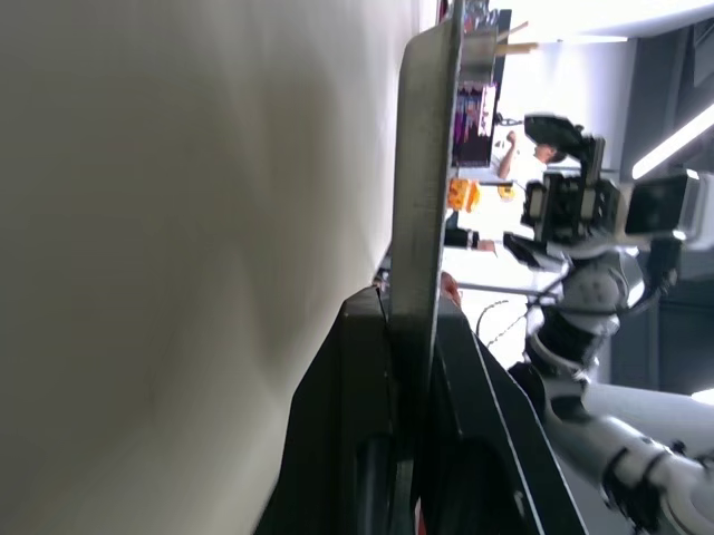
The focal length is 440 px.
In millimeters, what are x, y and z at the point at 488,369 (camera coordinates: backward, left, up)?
(-67, -20, -15)

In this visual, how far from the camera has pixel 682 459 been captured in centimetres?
35.8

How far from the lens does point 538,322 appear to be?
443mm

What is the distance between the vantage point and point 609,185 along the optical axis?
1.040ft

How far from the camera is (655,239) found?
300 millimetres

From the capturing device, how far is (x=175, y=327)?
81mm

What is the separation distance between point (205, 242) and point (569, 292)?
0.356 m

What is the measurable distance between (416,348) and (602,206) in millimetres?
312

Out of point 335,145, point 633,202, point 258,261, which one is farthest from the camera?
point 633,202

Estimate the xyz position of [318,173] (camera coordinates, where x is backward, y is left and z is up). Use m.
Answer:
(-0.137, 0.012, 0.030)

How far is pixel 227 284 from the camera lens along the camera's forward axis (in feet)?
0.307

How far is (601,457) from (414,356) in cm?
42.1

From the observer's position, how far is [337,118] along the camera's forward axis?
150mm

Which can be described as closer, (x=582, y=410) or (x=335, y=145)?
(x=335, y=145)

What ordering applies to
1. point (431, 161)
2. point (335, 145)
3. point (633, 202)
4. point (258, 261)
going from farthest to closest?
1. point (633, 202)
2. point (335, 145)
3. point (258, 261)
4. point (431, 161)

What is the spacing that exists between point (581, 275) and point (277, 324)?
32.1 cm

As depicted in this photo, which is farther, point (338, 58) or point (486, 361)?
point (338, 58)

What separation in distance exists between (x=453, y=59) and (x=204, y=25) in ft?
0.154

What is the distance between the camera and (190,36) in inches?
2.94

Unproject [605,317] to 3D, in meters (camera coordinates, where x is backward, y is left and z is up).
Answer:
(-0.365, -0.207, -0.040)

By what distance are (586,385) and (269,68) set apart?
0.433 meters

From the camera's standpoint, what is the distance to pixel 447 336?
0.228ft
